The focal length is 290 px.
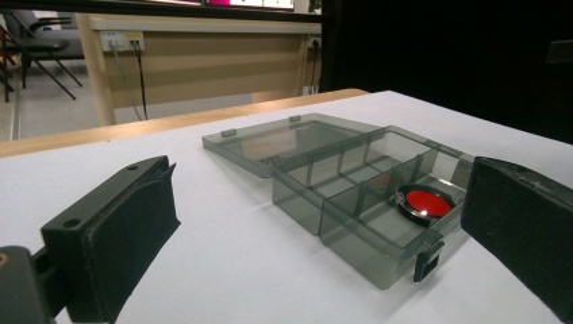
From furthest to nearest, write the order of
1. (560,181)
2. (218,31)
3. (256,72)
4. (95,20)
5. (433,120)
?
1. (256,72)
2. (218,31)
3. (95,20)
4. (433,120)
5. (560,181)

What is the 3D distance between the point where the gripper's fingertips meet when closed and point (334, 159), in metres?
0.220

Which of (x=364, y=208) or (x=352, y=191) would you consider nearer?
(x=352, y=191)

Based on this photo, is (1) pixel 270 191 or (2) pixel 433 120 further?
(2) pixel 433 120

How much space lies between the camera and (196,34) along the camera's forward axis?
57.94 inches

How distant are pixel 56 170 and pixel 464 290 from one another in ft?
1.259

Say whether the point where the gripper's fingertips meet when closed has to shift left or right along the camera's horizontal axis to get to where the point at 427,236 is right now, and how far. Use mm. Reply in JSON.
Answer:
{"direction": "right", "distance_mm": 85}

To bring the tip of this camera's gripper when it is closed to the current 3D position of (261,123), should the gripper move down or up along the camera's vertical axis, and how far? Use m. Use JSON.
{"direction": "up", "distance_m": 0.062}

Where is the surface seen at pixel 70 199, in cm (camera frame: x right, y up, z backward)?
(-19.5, -3.3, -26.3)

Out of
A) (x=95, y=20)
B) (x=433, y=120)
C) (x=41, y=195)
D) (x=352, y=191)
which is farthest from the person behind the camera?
(x=95, y=20)

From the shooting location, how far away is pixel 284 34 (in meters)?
1.721

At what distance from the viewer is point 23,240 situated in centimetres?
21.7

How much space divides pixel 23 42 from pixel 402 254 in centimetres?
351.5

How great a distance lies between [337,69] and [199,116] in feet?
2.307

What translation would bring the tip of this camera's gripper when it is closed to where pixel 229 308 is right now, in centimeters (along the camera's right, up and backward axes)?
(-4.6, -8.9, -7.0)

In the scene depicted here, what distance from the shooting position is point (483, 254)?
0.238 metres

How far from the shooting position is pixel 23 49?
8.295 ft

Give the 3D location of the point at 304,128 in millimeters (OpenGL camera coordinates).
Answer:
(27, 50, -443)

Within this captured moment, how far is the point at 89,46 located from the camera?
1335mm

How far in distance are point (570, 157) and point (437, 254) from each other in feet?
1.210

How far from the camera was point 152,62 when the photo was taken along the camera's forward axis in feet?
4.659

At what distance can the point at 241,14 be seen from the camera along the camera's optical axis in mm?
1336

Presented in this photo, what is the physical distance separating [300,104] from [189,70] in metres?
1.133

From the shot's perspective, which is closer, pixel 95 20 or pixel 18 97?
pixel 95 20

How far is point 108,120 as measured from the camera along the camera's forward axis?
1503mm

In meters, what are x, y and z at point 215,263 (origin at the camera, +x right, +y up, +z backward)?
(-0.051, -0.074, -0.211)

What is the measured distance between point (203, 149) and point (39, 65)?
11.454 feet
